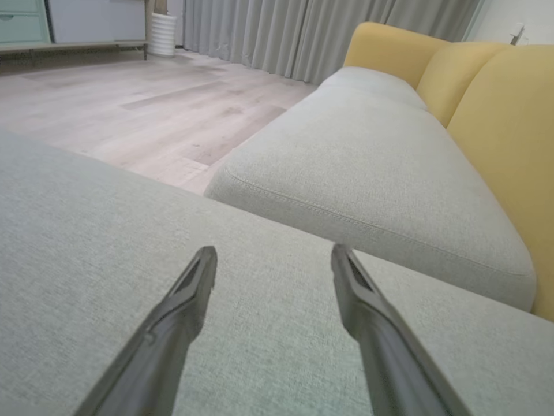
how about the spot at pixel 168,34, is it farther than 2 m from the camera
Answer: yes
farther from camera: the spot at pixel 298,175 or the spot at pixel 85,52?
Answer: the spot at pixel 85,52
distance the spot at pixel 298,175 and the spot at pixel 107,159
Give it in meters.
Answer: 0.92 m
